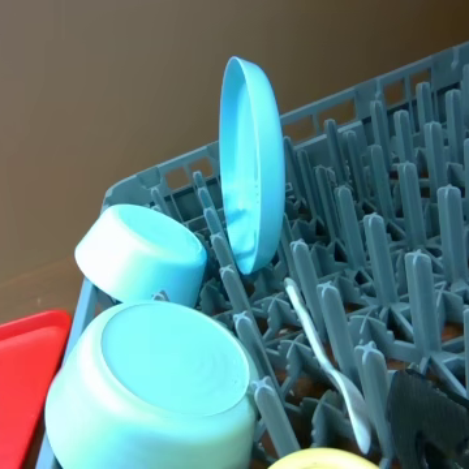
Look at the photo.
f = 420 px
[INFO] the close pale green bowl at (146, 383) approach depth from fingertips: 3.2 inches
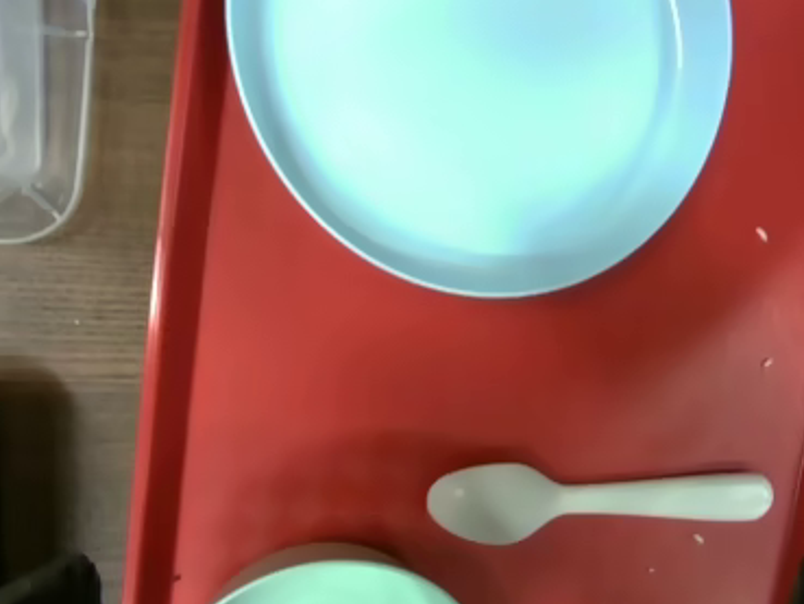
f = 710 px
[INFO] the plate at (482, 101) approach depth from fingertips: 8.1 inches
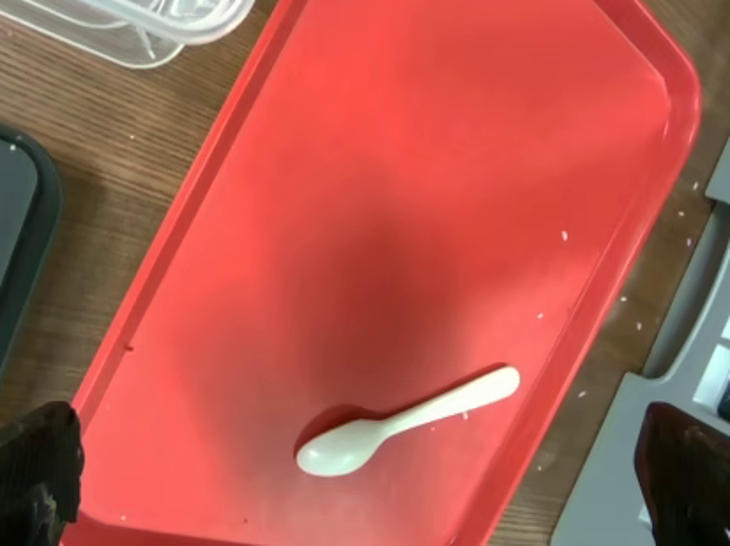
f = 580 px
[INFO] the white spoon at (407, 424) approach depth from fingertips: 7.7 inches
